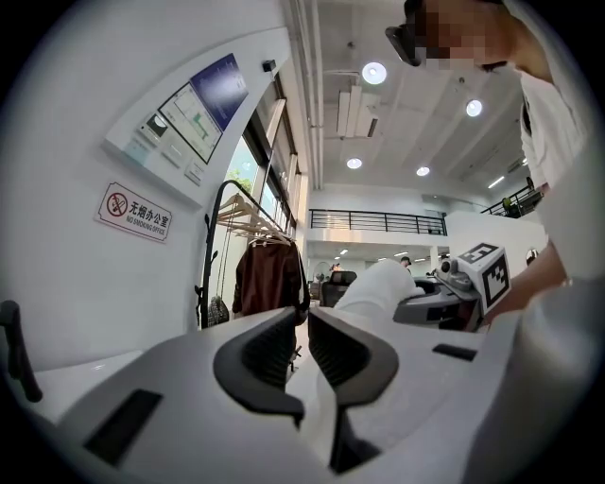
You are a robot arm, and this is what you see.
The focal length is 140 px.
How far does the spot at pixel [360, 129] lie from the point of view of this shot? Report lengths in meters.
3.542 meters.
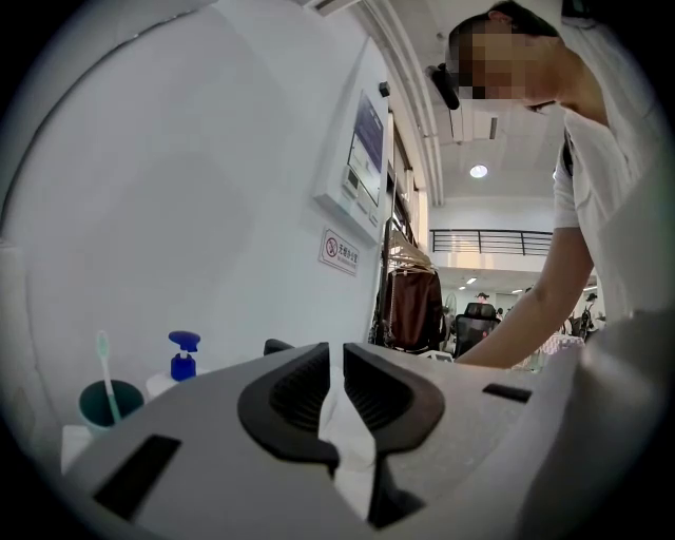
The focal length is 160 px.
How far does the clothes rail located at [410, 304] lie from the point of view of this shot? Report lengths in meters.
1.256 meters.
